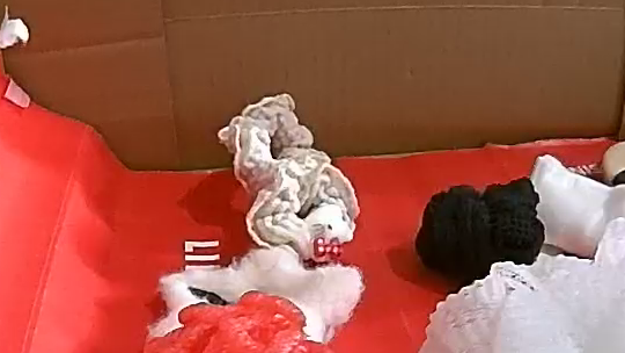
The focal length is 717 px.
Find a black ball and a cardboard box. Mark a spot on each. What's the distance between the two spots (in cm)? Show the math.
Black ball: pixel (478, 222), depth ~ 22.3 cm
Cardboard box: pixel (392, 8), depth ~ 28.7 cm
Gap in the image plane ~ 9.0 cm
Depth gap = 28.7 - 22.3 = 6.4 cm
Total distance = sqrt(gap in the image plane**2 + depth gap**2) = sqrt(9.0**2 + 6.4**2) = 11.0 cm
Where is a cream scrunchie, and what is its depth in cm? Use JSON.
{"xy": [288, 182], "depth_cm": 24.2}
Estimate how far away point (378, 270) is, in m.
0.25
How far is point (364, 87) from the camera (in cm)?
30.3
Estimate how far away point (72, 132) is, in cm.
28.2
